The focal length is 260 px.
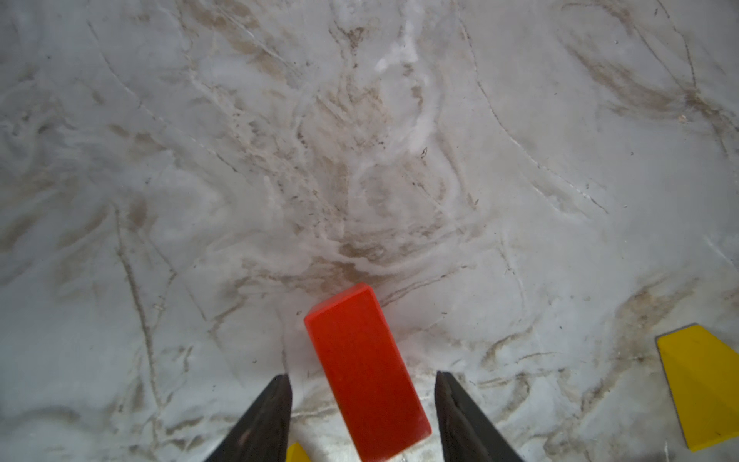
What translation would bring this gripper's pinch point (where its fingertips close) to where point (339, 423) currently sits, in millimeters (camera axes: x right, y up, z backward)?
(-12, -31, -33)

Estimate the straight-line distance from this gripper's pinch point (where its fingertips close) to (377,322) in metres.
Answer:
0.024

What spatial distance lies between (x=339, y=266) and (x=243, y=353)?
6.0 cm

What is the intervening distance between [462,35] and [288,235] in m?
0.144

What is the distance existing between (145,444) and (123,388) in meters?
0.026

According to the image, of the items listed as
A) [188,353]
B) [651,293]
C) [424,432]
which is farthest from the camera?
[651,293]

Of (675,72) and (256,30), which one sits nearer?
(256,30)

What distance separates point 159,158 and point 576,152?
22.4 cm

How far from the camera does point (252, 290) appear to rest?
12.8 centimetres

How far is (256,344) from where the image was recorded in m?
0.126

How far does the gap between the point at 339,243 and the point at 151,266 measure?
0.295 feet

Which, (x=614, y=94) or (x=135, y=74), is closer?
(x=135, y=74)

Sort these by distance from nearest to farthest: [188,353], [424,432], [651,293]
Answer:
1. [424,432]
2. [188,353]
3. [651,293]

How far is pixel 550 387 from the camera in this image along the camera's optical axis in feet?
0.449

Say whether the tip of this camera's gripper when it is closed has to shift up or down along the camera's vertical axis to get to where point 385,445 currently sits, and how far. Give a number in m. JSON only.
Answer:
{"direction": "down", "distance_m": 0.021}

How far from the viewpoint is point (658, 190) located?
15.2 centimetres

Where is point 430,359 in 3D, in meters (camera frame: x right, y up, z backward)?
(0.033, -0.055, -0.133)

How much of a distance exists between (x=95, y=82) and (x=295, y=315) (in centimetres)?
14.7

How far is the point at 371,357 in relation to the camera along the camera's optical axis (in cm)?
9.9

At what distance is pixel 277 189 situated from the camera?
133 mm

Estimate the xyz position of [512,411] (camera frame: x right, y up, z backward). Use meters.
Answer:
(0.076, -0.081, -0.134)

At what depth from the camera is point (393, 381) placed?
0.099m

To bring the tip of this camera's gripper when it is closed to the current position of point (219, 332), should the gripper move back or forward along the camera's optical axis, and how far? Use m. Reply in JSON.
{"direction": "forward", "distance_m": 0.031}

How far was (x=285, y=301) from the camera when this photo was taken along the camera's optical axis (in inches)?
5.08

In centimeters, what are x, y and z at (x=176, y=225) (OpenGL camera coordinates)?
(-9.3, 0.8, -12.7)

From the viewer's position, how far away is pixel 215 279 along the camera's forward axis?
0.416 ft
